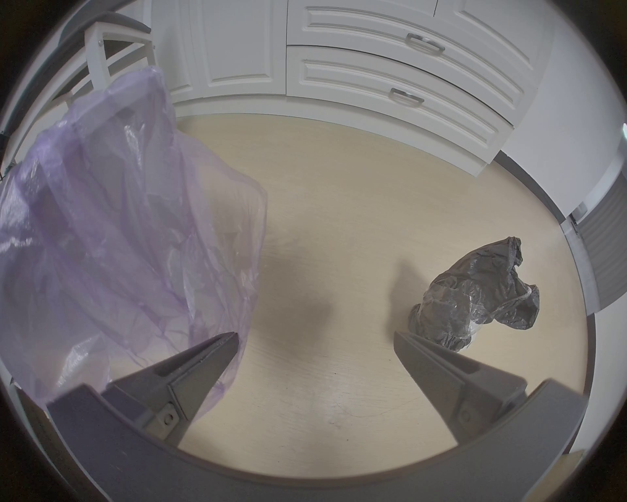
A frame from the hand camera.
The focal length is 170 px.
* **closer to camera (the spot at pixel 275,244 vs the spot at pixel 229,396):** The spot at pixel 229,396
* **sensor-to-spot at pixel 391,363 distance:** 194mm
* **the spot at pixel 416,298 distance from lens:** 240mm
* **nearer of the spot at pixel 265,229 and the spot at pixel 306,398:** The spot at pixel 306,398
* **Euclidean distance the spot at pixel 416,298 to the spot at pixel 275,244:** 244mm
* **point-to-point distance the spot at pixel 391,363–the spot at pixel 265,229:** 283mm
